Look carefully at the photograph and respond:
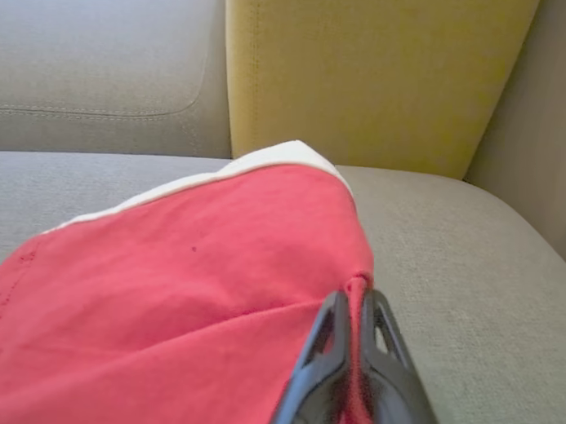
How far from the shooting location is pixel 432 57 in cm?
40.4

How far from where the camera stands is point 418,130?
1.466ft

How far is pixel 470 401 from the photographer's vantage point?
0.653 feet

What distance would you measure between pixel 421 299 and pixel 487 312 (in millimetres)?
49

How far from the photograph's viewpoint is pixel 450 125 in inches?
17.43

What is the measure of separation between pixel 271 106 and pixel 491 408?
0.356 m

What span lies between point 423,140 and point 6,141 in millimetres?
445

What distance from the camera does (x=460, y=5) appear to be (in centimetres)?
37.8

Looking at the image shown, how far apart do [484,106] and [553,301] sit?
238mm

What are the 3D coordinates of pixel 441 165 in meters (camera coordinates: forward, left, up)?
(0.473, -0.189, 0.056)

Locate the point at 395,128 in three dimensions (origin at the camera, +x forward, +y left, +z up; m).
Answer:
(0.447, -0.124, 0.092)

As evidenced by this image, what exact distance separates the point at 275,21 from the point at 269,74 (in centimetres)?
4.8

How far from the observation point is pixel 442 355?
0.224 metres

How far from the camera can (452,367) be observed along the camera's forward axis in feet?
0.715

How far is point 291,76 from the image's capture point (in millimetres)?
429

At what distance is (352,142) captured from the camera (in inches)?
18.04

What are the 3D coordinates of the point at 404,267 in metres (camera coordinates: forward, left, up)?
(0.295, -0.092, -0.042)

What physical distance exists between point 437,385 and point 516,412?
47 millimetres
